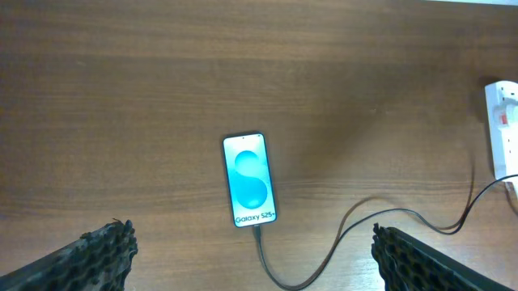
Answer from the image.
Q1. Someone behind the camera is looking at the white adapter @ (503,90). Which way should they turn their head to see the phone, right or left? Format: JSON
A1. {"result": "left"}

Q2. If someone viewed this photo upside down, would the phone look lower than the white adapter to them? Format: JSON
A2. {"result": "no"}

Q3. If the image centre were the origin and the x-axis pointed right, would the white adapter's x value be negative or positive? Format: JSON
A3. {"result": "positive"}

